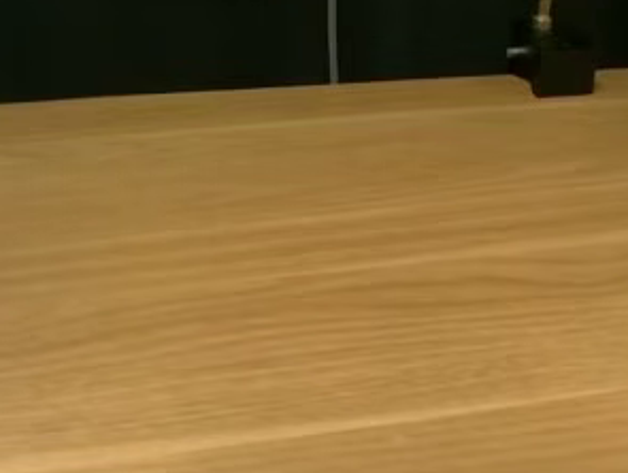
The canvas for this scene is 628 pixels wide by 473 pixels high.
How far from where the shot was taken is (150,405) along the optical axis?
1.070ft

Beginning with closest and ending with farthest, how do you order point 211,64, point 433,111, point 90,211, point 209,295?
1. point 209,295
2. point 90,211
3. point 433,111
4. point 211,64

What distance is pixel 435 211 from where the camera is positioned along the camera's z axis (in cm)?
45.2

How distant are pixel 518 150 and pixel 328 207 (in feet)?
0.459

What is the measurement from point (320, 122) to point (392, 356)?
24.4 centimetres

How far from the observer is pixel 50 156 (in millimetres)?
514

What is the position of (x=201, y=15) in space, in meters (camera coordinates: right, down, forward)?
(-0.086, -0.170, 0.657)

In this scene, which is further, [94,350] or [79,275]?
[79,275]

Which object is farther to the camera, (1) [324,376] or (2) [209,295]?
(2) [209,295]

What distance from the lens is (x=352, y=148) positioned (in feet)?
1.704

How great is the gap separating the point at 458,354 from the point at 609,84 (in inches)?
13.72

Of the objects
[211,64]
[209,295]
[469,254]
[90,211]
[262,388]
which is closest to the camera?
[262,388]

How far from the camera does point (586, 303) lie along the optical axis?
377 millimetres

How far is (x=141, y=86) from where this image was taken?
2.219 ft

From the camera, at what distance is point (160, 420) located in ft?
1.046

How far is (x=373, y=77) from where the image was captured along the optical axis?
69.4 centimetres

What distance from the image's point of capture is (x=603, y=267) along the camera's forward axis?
15.79 inches

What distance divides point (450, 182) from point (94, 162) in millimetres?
211

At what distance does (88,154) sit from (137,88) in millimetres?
173

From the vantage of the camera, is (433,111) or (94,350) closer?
(94,350)

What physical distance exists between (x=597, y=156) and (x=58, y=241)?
318mm

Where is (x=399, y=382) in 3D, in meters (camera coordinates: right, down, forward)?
(0.035, 0.059, 0.333)

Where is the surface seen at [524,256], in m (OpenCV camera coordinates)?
(0.106, 0.010, 0.412)
